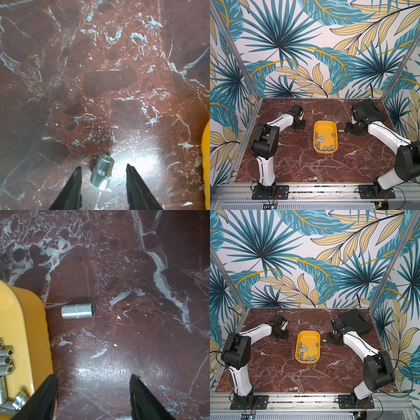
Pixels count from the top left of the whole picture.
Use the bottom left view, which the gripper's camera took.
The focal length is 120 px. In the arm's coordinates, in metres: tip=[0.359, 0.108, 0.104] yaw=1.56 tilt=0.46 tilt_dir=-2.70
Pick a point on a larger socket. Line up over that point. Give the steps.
Larger socket: pixel (78, 311)
Spot straight below the gripper: (104, 344)
Error right in the image ≈ -0.037 m
Error up in the image ≈ 0.049 m
Image right, in the arm's axes = (cos(yaw), sin(yaw)) = (cos(1.56), sin(1.56)) = (0.011, 1.000)
Image up, in the arm's axes = (-sin(yaw), cos(yaw)) = (-1.000, 0.011)
Move = error right × image right + error up × image up = -0.037 × (0.011, 1.000) + 0.049 × (-1.000, 0.011) = (-0.049, -0.036) m
New position = tip + move = (0.359, 0.108) + (-0.049, -0.036) = (0.310, 0.072) m
Length of the move = √((-0.049)² + (-0.036)²) = 0.061 m
Already lined up (within 0.02 m)? 0.061 ≥ 0.02, so no
